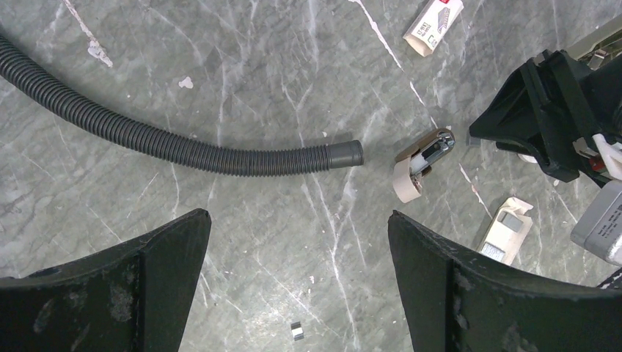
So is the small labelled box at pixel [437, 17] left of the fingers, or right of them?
right
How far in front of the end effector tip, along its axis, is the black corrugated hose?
~111 millimeters
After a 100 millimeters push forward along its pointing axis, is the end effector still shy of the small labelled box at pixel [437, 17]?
yes
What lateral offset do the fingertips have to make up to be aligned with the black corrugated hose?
left by 140 millimeters
